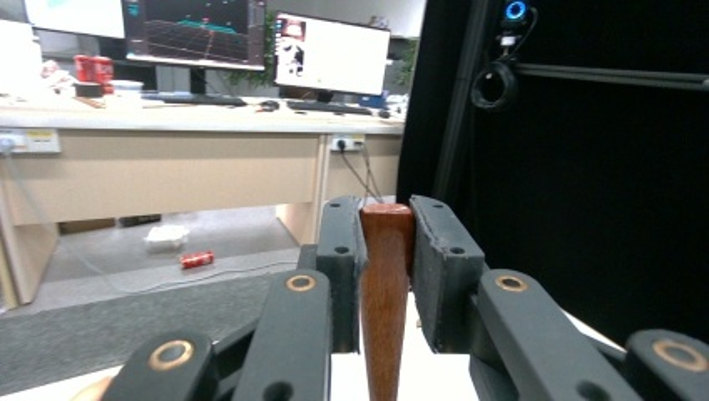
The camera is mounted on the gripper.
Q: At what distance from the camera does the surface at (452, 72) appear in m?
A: 1.49m.
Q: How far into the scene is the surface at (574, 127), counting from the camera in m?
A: 1.18m.
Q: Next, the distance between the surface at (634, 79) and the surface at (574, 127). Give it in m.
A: 0.21m.
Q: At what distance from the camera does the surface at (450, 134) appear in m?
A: 1.52m.
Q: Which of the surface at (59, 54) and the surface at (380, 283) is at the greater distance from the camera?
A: The surface at (59, 54).
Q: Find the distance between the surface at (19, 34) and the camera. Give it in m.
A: 1.38m.
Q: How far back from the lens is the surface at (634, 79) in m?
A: 1.02m.
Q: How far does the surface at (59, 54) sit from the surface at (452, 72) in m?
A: 2.19m.
